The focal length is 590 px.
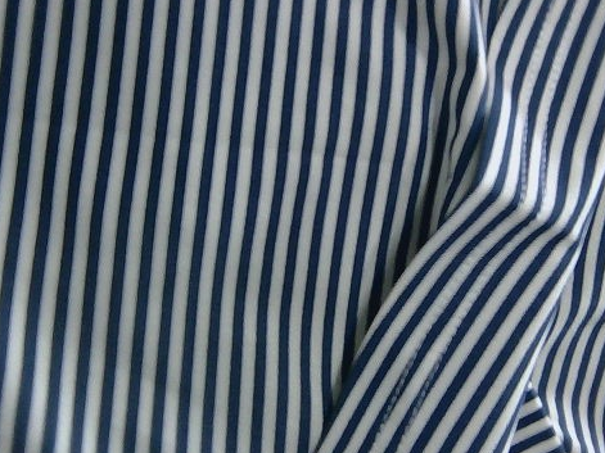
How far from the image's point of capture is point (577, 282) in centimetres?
17.9

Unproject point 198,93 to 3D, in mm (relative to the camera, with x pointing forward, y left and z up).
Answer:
(148, 26, 33)

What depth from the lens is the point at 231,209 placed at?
15.2 cm

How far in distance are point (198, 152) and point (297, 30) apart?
1.60 inches

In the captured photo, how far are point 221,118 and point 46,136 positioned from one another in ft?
0.14

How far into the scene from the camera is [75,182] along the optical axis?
0.14 meters

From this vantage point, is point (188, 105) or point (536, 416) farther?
point (536, 416)

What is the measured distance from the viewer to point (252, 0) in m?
0.15

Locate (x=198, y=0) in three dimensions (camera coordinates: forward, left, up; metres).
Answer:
(0.146, 0.026, 0.056)

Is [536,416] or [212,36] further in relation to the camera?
[536,416]

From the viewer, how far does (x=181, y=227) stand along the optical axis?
0.490 feet

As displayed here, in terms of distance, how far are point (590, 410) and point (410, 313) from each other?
7.3cm

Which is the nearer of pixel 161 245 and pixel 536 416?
pixel 161 245

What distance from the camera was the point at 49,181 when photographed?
142 millimetres

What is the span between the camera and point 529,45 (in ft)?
0.55

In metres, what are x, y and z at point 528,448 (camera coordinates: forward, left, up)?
(0.174, -0.066, -0.065)

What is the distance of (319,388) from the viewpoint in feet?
0.53

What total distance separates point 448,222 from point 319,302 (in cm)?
4.0

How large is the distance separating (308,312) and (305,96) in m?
0.06

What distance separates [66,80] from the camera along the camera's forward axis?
14.1cm

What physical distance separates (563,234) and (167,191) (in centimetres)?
10.4
